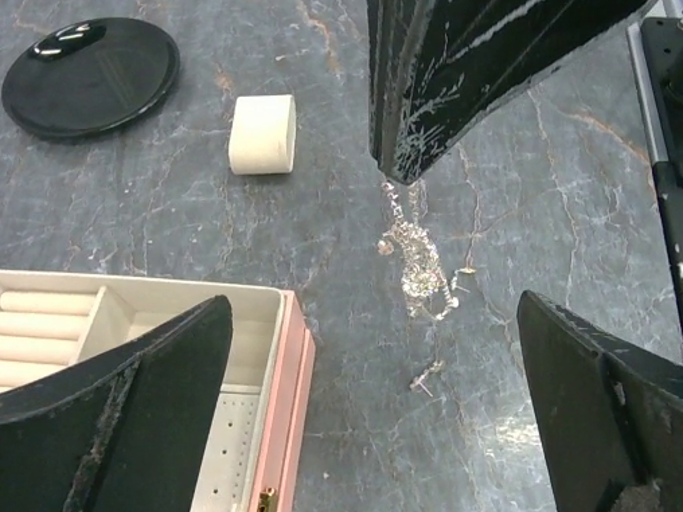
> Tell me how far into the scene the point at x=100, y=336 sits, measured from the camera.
Approximately 29.2 centimetres.
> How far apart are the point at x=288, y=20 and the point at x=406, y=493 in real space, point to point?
Approximately 43.7 centimetres.
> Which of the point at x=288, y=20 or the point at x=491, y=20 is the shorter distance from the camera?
The point at x=491, y=20.
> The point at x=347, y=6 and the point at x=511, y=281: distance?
Approximately 33.6 centimetres.
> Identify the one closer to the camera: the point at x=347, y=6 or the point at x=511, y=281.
The point at x=511, y=281.
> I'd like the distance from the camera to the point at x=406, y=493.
Approximately 30.0 centimetres.
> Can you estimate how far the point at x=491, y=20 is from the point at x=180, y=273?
Approximately 31.4 centimetres.
